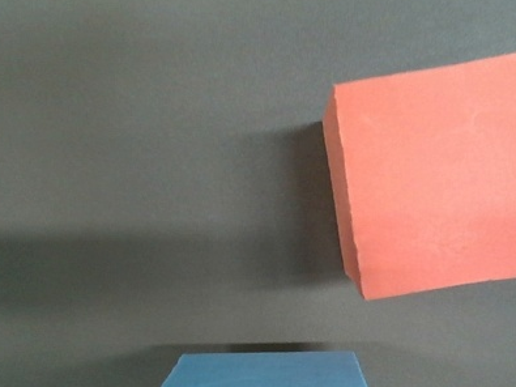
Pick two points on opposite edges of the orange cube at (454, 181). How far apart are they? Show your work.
Real size ≈ 5.9 cm
Endpoints: (437, 68), (469, 281)
Size in pixels = √((469 − 437)² + (281 − 68)²) = 215 px
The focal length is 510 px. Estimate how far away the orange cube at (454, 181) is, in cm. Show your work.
Depth = focal length × real size ÷ size in pixels = 510 × 5.9 ÷ 215 = 14.0 cm
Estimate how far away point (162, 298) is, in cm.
20.1
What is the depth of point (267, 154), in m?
0.19
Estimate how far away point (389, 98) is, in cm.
13.5
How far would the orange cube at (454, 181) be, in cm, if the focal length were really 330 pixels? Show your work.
Depth = focal length × real size ÷ size in pixels = 330 × 5.9 ÷ 215 = 9.1 cm
